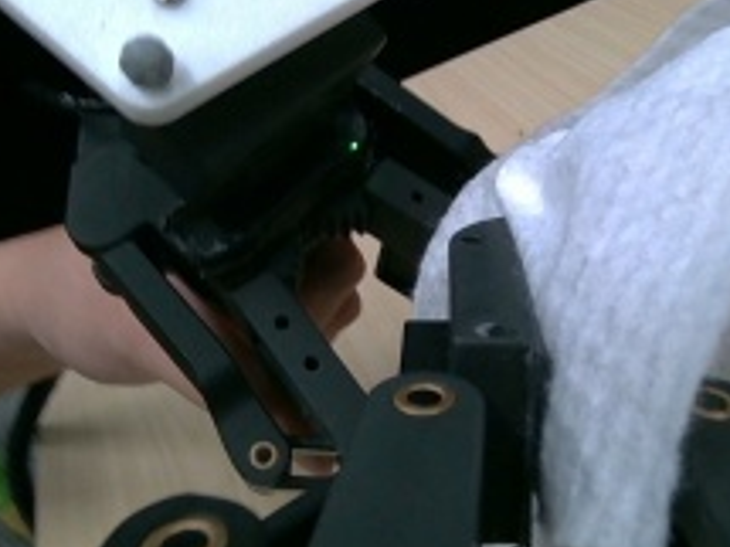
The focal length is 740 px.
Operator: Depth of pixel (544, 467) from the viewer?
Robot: 3.0 inches
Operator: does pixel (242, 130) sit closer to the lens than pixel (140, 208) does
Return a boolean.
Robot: true
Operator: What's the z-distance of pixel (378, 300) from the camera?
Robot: 13.9 inches
